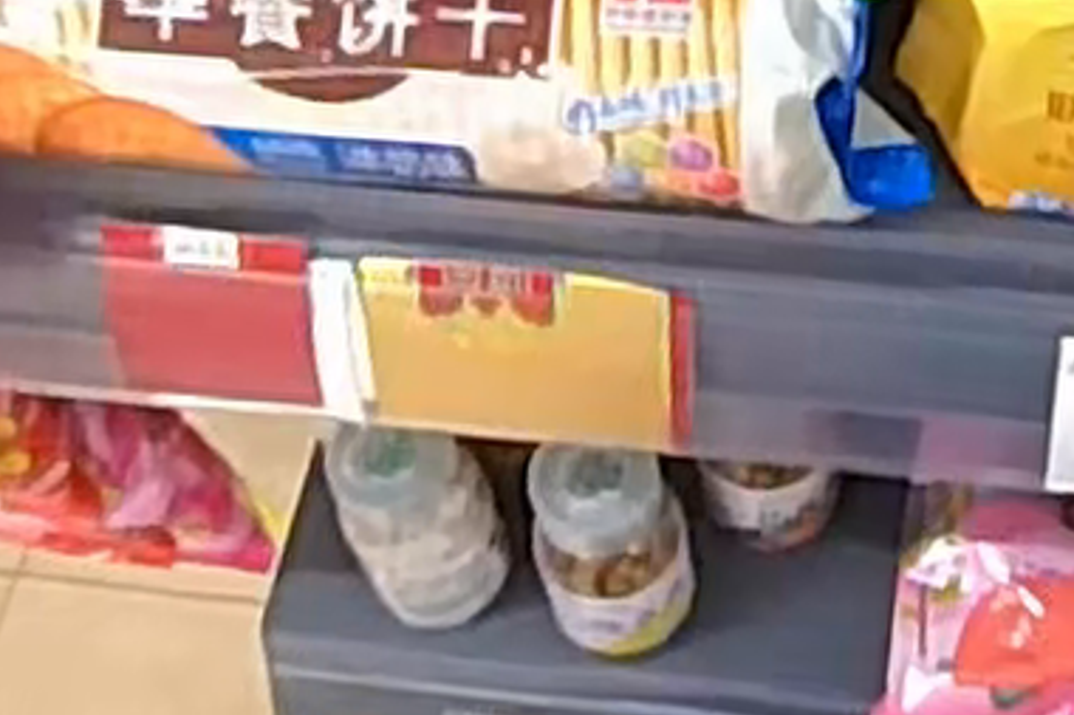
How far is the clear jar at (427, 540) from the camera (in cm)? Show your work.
Edge pixels: (415, 431), (415, 629)
True span ≈ 5.9 cm
Span in pixels = 629 − 431 = 198 px
Focal length ≈ 2030 px
Depth = focal length × true span ÷ span in pixels = 2030 × 5.9 ÷ 198 = 60.5 cm
